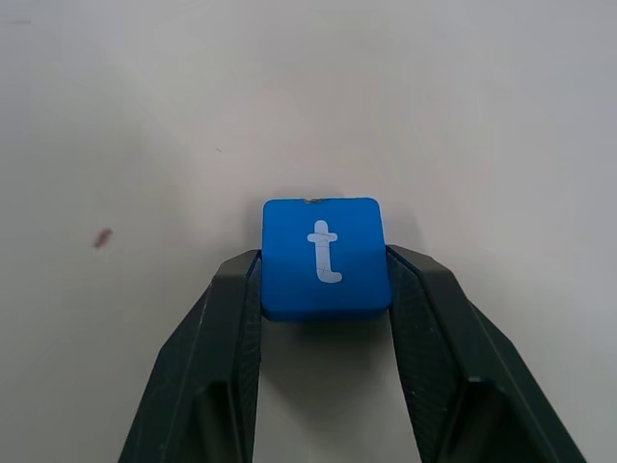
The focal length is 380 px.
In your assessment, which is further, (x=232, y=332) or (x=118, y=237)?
(x=118, y=237)

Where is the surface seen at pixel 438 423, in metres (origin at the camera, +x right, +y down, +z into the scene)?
(0.023, 0.033, 0.064)

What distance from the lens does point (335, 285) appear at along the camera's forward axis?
0.090m

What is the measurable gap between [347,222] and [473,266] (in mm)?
41

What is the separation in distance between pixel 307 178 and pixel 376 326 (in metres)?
0.049

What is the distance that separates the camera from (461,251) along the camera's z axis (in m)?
0.110

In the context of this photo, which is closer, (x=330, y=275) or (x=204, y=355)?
(x=204, y=355)

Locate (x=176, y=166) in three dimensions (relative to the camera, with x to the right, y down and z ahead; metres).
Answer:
(-0.039, -0.020, 0.118)

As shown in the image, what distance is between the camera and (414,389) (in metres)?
0.074

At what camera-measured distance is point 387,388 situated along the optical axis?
0.094 meters

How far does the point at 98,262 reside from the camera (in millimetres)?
107

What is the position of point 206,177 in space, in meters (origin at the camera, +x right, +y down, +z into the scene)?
(-0.030, -0.017, 0.117)

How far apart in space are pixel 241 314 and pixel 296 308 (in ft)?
0.076

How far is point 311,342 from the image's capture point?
0.333 ft

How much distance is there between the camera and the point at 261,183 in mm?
117

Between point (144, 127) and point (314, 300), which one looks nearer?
point (314, 300)

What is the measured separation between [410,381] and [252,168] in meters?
0.076

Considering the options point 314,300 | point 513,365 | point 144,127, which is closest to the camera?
point 513,365

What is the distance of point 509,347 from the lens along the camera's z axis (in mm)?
62

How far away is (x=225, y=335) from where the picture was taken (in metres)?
0.064

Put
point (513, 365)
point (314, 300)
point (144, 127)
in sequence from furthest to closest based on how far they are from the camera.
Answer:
1. point (144, 127)
2. point (314, 300)
3. point (513, 365)

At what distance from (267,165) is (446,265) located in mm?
62
